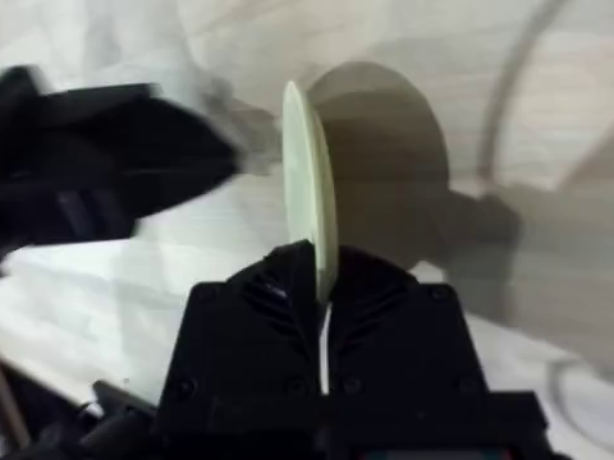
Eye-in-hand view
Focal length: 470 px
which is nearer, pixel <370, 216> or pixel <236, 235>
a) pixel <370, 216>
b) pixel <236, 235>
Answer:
a
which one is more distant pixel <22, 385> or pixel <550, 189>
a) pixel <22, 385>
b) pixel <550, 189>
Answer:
a
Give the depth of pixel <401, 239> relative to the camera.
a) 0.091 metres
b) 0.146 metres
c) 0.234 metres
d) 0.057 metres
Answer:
c
